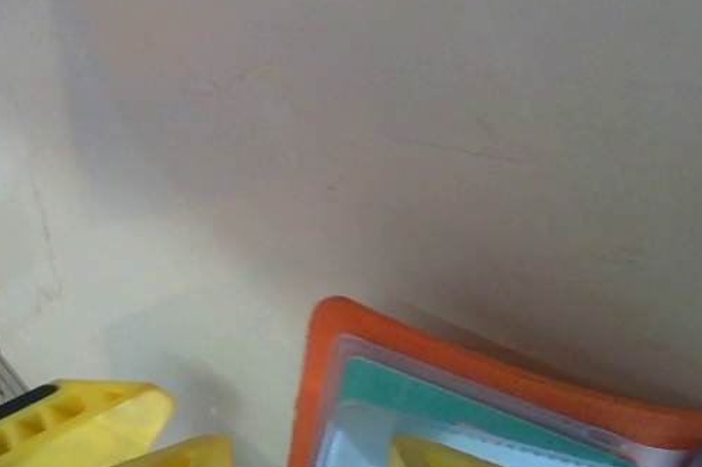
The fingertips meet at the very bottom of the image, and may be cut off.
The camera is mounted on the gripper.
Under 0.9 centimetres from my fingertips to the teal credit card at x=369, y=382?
no

